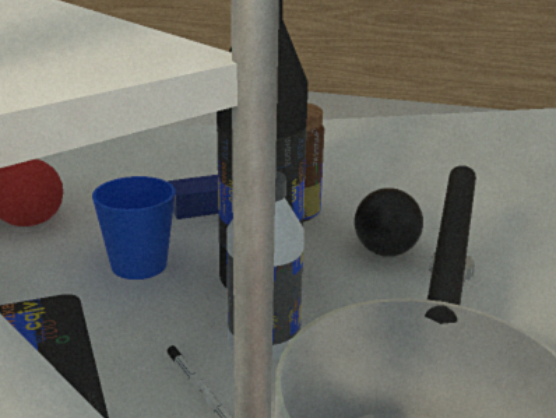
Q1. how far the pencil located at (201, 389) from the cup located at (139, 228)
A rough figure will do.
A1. They're about 172 millimeters apart.

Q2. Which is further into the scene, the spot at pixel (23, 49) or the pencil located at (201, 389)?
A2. The pencil located at (201, 389) is the farther one.

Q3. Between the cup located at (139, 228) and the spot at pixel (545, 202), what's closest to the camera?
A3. Going with the cup located at (139, 228).

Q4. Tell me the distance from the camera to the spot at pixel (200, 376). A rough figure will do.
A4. Estimated at 548 millimeters.

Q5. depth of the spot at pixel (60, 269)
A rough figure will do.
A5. 682 millimeters or so.

